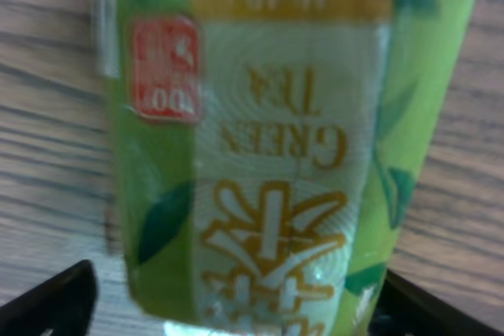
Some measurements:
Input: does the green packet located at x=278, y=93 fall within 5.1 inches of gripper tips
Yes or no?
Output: Yes.
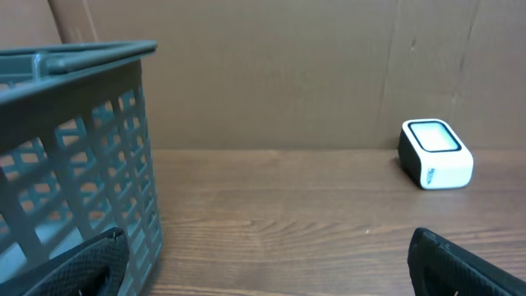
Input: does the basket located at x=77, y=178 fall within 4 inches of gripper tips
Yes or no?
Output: No.
